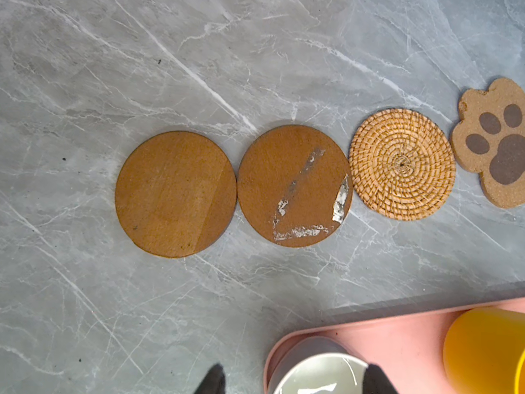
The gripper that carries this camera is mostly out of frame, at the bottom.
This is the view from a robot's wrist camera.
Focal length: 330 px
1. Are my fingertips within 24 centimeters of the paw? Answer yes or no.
no
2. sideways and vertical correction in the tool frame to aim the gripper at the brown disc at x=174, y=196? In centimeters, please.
left 10.7 centimeters, down 4.8 centimeters
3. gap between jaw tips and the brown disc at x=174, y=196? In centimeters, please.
24.0 centimeters
